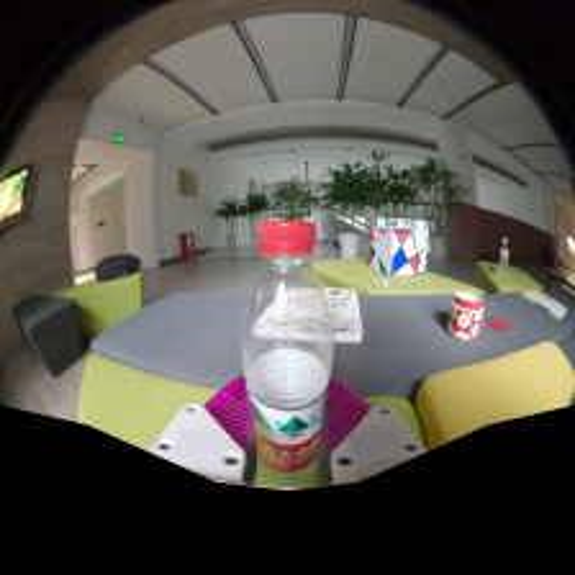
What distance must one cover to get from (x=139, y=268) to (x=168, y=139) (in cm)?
416.5

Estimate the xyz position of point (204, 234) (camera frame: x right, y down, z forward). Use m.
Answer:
(-2.311, -1.433, 5.791)

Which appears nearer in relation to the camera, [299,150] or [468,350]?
[468,350]

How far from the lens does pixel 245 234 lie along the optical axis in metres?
7.074

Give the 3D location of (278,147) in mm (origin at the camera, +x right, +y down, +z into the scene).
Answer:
(-276, -4095, 5697)

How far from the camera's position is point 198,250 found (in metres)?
5.563

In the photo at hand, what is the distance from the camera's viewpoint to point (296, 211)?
604.2cm

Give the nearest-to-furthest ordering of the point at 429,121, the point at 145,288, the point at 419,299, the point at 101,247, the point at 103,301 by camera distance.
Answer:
the point at 419,299
the point at 103,301
the point at 145,288
the point at 429,121
the point at 101,247

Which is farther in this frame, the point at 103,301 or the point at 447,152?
the point at 447,152

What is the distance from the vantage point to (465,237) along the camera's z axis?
3.449 m

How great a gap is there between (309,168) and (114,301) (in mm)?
8270

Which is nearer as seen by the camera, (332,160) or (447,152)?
(447,152)

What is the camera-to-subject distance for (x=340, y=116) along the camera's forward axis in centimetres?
365.0

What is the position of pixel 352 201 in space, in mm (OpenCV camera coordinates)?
(1063, -1395, 3387)

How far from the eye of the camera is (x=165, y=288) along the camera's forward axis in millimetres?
2495

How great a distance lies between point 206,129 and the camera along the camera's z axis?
388.0 cm

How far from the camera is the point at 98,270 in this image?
1217mm

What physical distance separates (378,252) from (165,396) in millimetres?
985

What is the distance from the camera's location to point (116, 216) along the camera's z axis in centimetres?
555.3

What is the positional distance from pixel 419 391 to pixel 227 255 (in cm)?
495.2

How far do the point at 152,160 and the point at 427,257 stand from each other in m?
5.831

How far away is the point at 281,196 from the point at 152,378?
6.183 metres

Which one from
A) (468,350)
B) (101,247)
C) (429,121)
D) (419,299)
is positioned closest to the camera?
(468,350)
